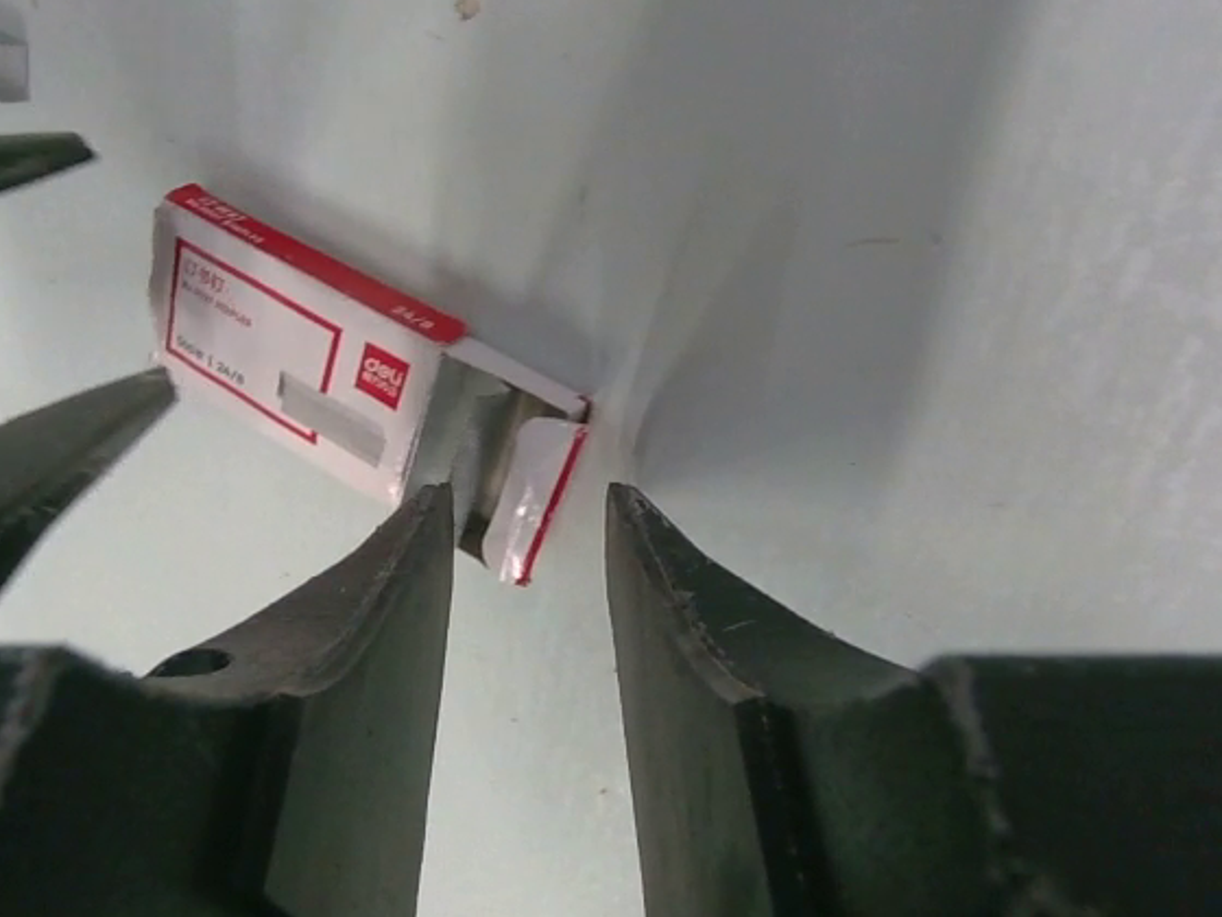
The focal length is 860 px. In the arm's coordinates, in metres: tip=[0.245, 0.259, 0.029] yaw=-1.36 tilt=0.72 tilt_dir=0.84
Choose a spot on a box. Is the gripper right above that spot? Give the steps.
Box: pixel (376, 385)
Going straight down, the gripper lands at: (531, 501)
Offset right in the image ≈ -0.029 m
Offset up in the image ≈ 0.018 m
Image right, in the arm's axes = (cos(yaw), sin(yaw)) = (cos(-1.36), sin(-1.36)) = (0.209, -0.978)
Image up, in the arm's axes = (-sin(yaw), cos(yaw)) = (0.978, 0.209)
Move = offset right × image right + offset up × image up = -0.029 × (0.209, -0.978) + 0.018 × (0.978, 0.209) = (0.012, 0.032) m
Target = tip + move = (0.245, 0.259) + (0.012, 0.032) = (0.257, 0.291) m
Length of the move = √(0.012² + 0.032²) = 0.034 m
Lined up (within 0.02 m)? 0.034 ≥ 0.02, so no
